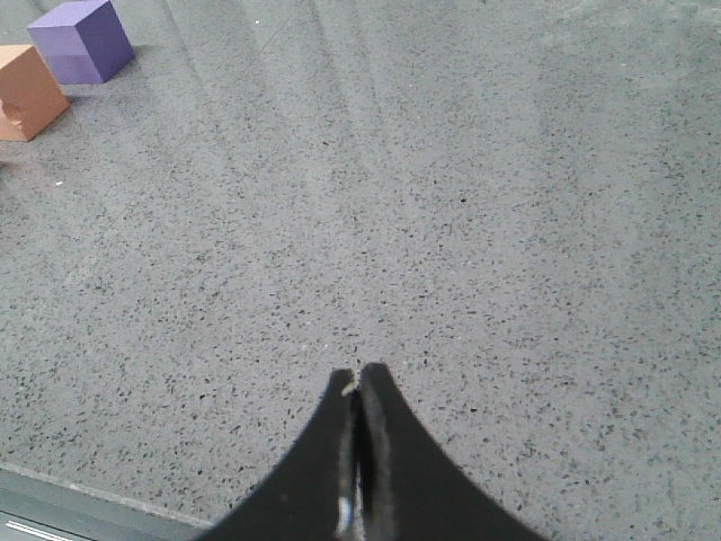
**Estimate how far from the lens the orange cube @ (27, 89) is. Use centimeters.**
49.0

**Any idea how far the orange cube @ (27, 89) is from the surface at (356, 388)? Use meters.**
0.513

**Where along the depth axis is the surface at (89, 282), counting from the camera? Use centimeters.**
34.9

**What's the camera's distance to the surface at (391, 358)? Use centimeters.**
27.3

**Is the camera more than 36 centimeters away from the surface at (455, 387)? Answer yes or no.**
no

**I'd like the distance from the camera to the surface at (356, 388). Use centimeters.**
10.2

